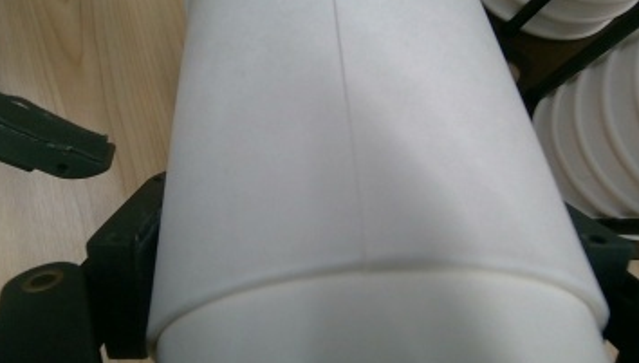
Query: Please verify whether the lens is less than 100 millimeters from pixel (x=170, y=226). Write 1 for yes and 0 for no.
Result: 1
Query: Not the pixel distance, the real one: how far is pixel (x=170, y=226) from pixel (x=282, y=204)? I need it in mm. Leave out the unit.
Result: 24
Query: What's the camera's distance to pixel (x=282, y=204)? I need it in mm. Leave out the unit.
Result: 57
Query: is pixel (x=324, y=177) closer than 100 millimeters to the camera
Write 1 for yes and 0 for no.
Result: 1
Query: Report the point-to-point distance between pixel (x=80, y=2) and pixel (x=338, y=65). I need it in mm. Leave out the unit.
Result: 204
Query: Tell me: pixel (x=481, y=154) or pixel (x=80, y=2), which is nearer the camera?
Result: pixel (x=481, y=154)
